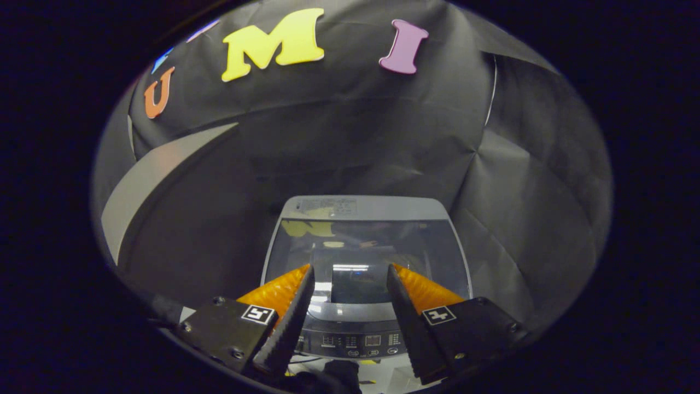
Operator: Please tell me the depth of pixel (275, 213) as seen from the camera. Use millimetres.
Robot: 994 millimetres from the camera.
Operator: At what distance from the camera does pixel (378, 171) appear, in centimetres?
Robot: Looks like 77.0 centimetres.
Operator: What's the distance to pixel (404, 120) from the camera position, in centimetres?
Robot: I'd say 57.6 centimetres.
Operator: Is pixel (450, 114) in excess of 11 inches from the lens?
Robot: Yes
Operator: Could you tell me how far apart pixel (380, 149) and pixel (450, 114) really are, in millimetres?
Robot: The distance is about 332 millimetres.
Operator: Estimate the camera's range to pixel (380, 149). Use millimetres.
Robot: Pixel (380, 149) sits about 678 millimetres away.
